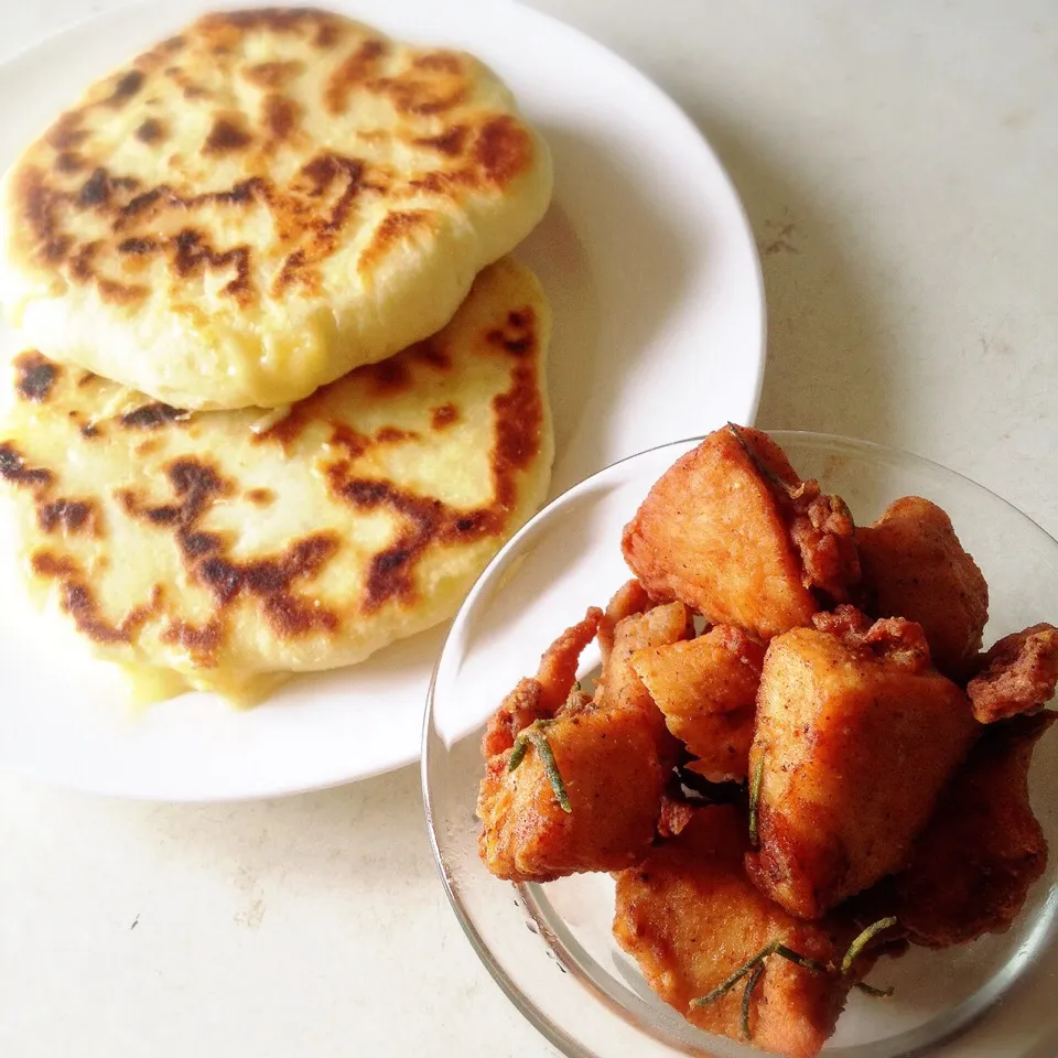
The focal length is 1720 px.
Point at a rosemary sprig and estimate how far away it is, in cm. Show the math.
Location: (799, 960)
Opposite edges: (691, 1000), (894, 925)
Span in the image = √((894 − 691)² + (1000 − 925)²) = 216 px
Real span ≈ 4.6 cm
Distance from the camera = focal length × real span ÷ span in the image = 1720 × 4.6 ÷ 216 = 36.6 cm
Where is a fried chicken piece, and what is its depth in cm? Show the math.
Location: (848, 760)
Opposite edges: (799, 915), (894, 619)
Span in the image = √((894 − 799)² + (915 − 619)²) = 311 px
Real span ≈ 6.7 cm
Distance from the camera = focal length × real span ÷ span in the image = 1720 × 6.7 ÷ 311 = 37.1 cm
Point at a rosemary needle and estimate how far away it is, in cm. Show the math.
Location: (755, 801)
Opposite edges: (753, 846), (762, 753)
Span in the image = √((762 − 753)² + (846 − 753)²) = 93 px
Real span ≈ 2.1 cm
Distance from the camera = focal length × real span ÷ span in the image = 1720 × 2.1 ÷ 93 = 38.8 cm
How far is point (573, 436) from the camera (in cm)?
55.0
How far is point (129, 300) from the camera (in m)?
0.55
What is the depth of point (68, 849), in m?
0.53
